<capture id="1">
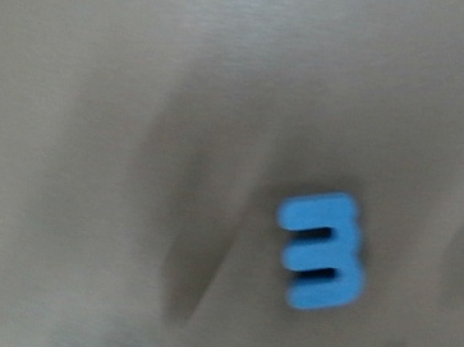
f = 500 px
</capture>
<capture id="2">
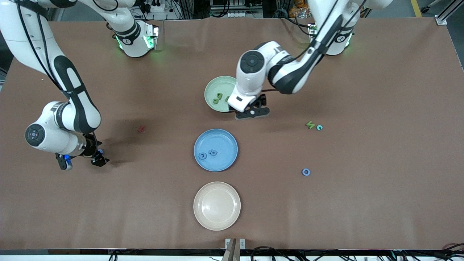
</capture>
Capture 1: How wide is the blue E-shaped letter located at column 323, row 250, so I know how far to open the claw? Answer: Approximately 2.4 centimeters
